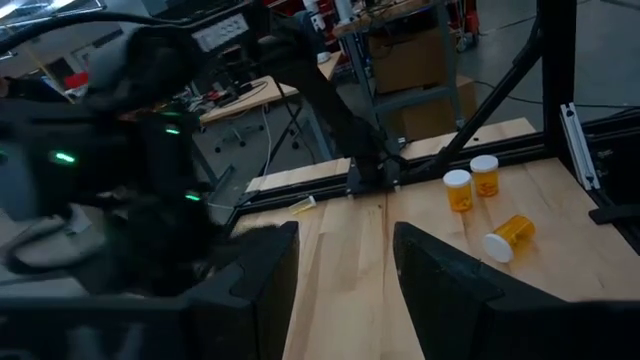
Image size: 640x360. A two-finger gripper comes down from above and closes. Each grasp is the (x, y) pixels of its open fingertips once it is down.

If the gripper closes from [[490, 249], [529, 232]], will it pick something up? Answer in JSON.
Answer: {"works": false, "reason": "too_narrow"}

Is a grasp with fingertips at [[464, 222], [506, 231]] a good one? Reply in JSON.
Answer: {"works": false, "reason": "finger_hits_object"}

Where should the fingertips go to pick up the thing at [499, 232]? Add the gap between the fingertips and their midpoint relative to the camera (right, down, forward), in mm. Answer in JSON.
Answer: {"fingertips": [[480, 248], [539, 232]], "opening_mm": 89, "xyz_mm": [286, 88, 491]}

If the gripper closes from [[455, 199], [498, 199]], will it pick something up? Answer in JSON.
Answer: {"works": false, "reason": "finger_hits_object"}

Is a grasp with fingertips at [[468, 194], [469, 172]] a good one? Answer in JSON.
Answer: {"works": false, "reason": "blocked"}

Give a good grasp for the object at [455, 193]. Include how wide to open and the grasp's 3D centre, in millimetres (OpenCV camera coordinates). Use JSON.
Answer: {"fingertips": [[437, 186], [484, 189]], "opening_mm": 83, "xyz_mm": [252, 10, 592]}

